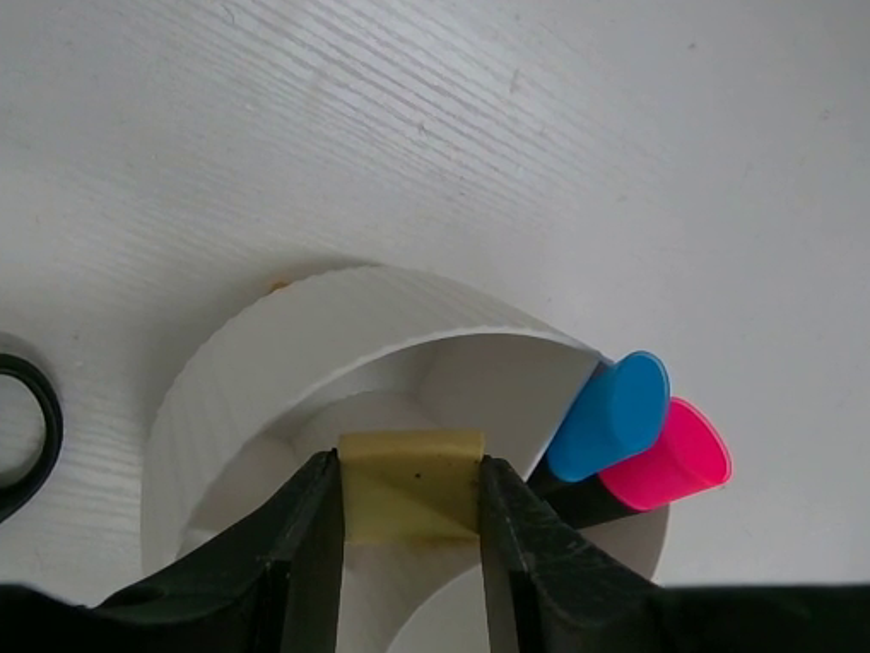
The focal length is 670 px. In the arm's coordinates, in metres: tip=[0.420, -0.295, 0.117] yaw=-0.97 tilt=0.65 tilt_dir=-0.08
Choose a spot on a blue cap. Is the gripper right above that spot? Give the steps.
Blue cap: pixel (616, 419)
Spot straight below the gripper: (417, 468)
Offset right in the image ≈ 0.046 m
Offset up in the image ≈ 0.006 m
Image right, in the arm's axes = (cos(yaw), sin(yaw)) = (cos(-0.97), sin(-0.97)) = (0.565, -0.825)
Image up, in the arm's axes = (-sin(yaw), cos(yaw)) = (0.825, 0.565)
Move = offset right * image right + offset up * image up = 0.046 * (0.565, -0.825) + 0.006 * (0.825, 0.565) = (0.031, -0.035) m
Target = tip + move = (0.420, -0.295) + (0.031, -0.035) = (0.451, -0.330) m
Distance to move = sqrt(0.031^2 + (-0.035)^2) = 0.047 m
Lined up (within 0.02 m)? 0.047 >= 0.02, so no
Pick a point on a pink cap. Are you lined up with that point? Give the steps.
Pink cap: pixel (687, 462)
Spot straight below the gripper: (417, 468)
Offset right in the image ≈ 0.069 m
Offset up in the image ≈ -0.009 m
Image right, in the arm's axes = (cos(yaw), sin(yaw)) = (cos(-0.97), sin(-0.97)) = (0.565, -0.825)
Image up, in the arm's axes = (-sin(yaw), cos(yaw)) = (0.825, 0.565)
Move = offset right * image right + offset up * image up = 0.069 * (0.565, -0.825) + (-0.009) * (0.825, 0.565) = (0.032, -0.062) m
Target = tip + move = (0.420, -0.295) + (0.032, -0.062) = (0.452, -0.357) m
Distance to move = sqrt(0.032^2 + (-0.062)^2) = 0.070 m
Lined up (within 0.02 m)? 0.070 >= 0.02, so no
